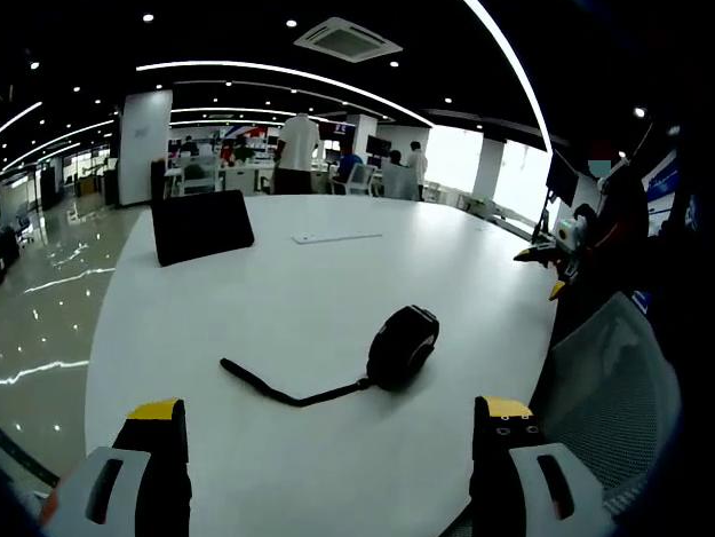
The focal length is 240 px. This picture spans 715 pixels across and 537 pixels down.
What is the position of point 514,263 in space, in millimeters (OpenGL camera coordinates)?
(600, 25, -787)

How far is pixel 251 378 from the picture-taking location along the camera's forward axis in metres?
0.220

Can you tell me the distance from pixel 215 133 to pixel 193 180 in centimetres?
347.6

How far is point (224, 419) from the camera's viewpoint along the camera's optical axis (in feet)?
0.568

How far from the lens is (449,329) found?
36.9 cm

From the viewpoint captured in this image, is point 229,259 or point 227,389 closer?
point 227,389

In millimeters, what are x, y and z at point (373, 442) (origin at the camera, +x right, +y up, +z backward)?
(18, -165, -188)

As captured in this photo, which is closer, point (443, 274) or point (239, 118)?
point (443, 274)

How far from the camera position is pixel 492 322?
408mm

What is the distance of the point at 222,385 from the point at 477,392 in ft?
1.007

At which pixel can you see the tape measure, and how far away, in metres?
(403, 347), 0.234 metres

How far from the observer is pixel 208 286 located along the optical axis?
0.350 m

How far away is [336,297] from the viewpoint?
395 mm

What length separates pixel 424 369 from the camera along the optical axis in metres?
0.285

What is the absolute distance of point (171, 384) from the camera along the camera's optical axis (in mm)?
182

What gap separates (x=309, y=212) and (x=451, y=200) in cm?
560.8

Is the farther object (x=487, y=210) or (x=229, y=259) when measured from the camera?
(x=487, y=210)

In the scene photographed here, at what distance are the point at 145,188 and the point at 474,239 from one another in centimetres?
527.7
